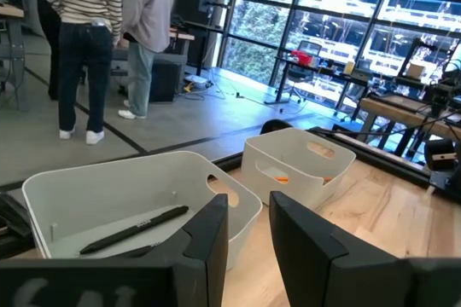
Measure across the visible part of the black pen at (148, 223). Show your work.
Actual span: about 13.8 cm
Endpoints: (79, 253), (188, 207)
Span in the image = sqrt((188 - 79)^2 + (253 - 207)^2) = 118 px
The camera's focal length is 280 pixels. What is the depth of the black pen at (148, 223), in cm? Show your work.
Depth = focal length * actual span / span in the image = 280 * 13.8 / 118 = 32.7 cm
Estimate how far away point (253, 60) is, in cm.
503.2
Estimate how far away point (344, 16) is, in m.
3.980
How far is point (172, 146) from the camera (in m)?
2.488
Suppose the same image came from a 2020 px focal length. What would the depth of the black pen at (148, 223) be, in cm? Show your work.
Depth = focal length * actual span / span in the image = 2020 * 13.8 / 118 = 236.2 cm
